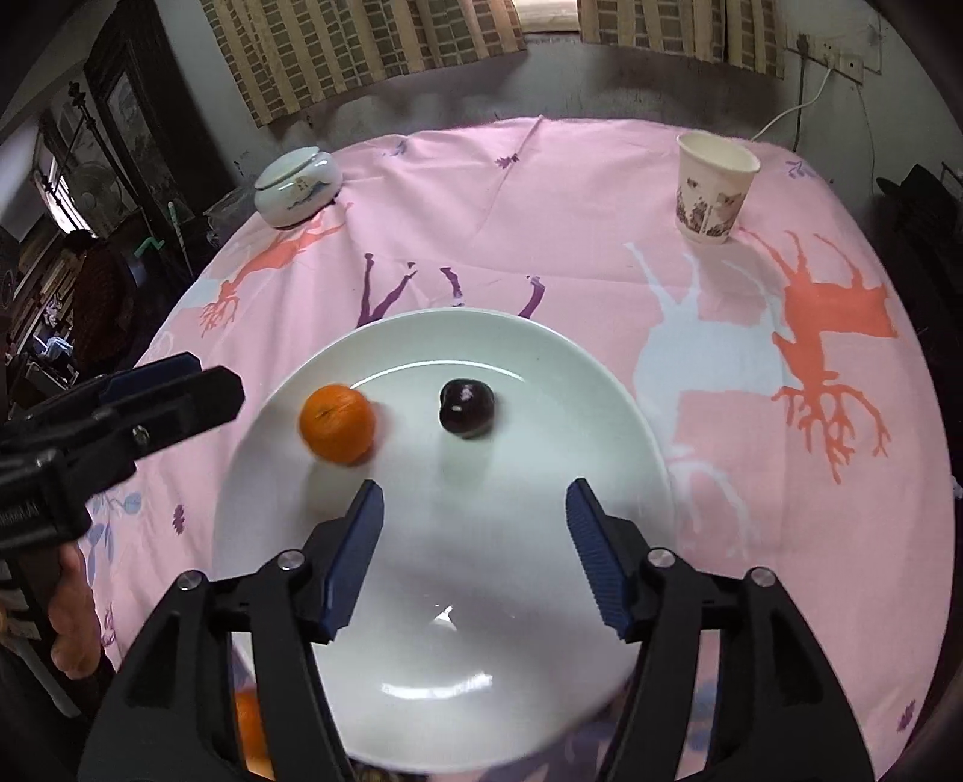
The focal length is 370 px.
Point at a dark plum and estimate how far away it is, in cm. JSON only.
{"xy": [466, 414], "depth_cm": 19.3}
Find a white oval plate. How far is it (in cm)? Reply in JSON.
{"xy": [476, 647], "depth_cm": 14.9}
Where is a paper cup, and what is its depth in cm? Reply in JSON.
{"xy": [717, 169], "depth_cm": 19.0}
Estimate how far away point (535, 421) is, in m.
0.200
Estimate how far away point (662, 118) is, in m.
0.660
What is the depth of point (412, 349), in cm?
23.2
